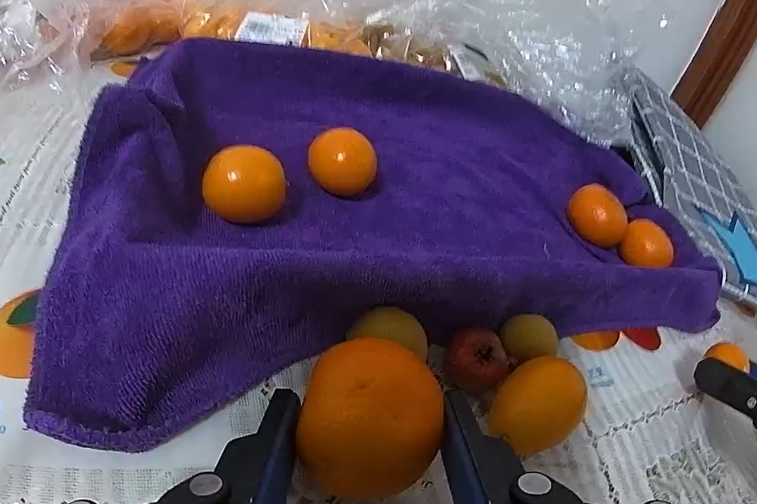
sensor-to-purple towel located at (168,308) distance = 11 cm
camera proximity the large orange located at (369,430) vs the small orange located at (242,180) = the large orange
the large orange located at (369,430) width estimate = 4 cm
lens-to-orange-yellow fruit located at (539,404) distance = 13 cm
